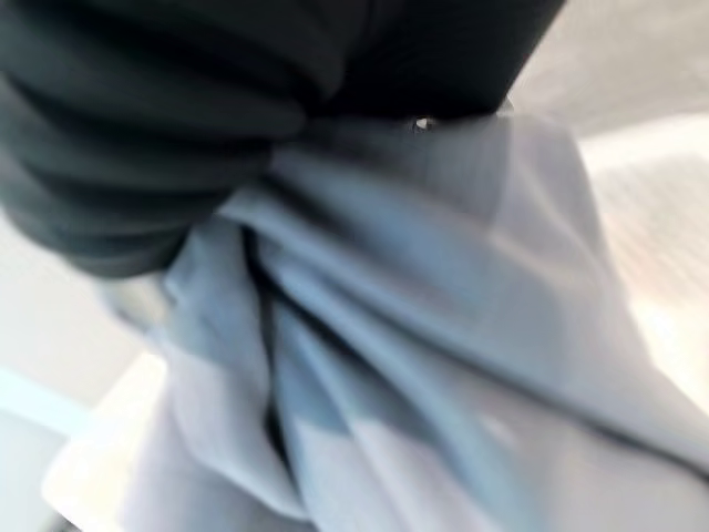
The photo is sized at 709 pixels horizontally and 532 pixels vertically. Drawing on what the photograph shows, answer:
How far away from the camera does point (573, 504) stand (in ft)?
0.21

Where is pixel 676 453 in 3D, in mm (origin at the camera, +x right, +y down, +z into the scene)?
(67, 34, 68)

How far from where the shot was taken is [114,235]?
6.3cm

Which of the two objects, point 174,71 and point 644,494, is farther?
point 644,494

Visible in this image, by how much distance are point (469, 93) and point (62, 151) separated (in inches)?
3.19

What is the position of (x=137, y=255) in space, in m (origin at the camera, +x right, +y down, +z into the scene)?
(-0.040, -0.005, 0.070)

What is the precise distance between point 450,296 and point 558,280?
0.073 ft

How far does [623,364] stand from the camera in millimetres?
68

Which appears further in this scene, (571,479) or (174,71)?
(571,479)

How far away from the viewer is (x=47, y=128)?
6.4 centimetres

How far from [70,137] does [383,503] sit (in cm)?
9.1

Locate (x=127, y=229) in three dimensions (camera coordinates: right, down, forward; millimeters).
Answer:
(-36, -9, 60)

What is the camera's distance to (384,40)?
0.188ft

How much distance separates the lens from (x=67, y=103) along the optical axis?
0.204 ft

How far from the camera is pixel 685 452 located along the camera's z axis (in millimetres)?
67

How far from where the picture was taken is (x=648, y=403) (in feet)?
0.22

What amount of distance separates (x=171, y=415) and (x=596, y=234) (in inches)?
4.13

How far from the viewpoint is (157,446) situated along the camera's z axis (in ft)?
0.26

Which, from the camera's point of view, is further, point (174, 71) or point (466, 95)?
point (466, 95)

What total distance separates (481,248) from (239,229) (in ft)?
0.16

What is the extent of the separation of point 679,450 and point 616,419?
14 mm
